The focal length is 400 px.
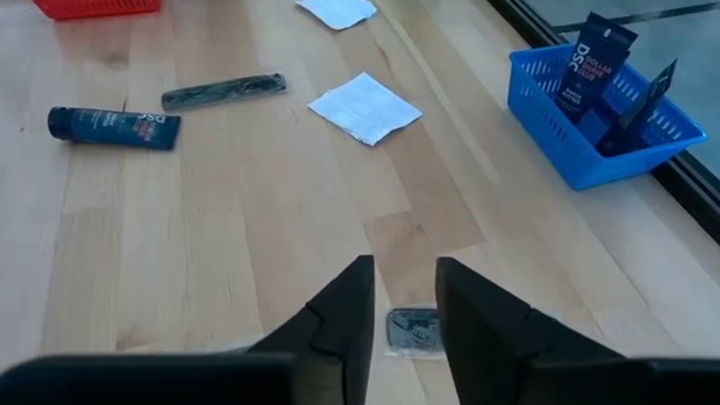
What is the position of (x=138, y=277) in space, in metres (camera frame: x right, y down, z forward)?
(-0.164, 0.056, 0.300)

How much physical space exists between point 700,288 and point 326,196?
313 mm

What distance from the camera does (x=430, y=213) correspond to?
34.3 centimetres

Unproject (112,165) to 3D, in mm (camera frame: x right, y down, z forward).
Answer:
(-222, -33, 364)

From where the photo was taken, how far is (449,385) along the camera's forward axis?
259 millimetres

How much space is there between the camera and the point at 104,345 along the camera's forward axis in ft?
0.883

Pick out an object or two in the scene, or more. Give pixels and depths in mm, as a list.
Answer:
- grey tube (409,331): 279 mm

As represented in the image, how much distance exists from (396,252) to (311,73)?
0.245m

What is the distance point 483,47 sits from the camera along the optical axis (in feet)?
1.633

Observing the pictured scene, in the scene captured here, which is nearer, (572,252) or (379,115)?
(572,252)

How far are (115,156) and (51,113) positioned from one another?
6.3 centimetres

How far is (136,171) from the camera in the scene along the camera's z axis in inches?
14.20

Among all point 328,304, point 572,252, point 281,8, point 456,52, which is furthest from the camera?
point 281,8

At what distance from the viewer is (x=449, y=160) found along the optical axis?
38.0cm

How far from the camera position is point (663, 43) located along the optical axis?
203.9cm

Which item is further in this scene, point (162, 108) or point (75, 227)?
point (162, 108)

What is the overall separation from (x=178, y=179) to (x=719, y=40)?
2.833 m

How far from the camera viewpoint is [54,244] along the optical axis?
1.030 feet
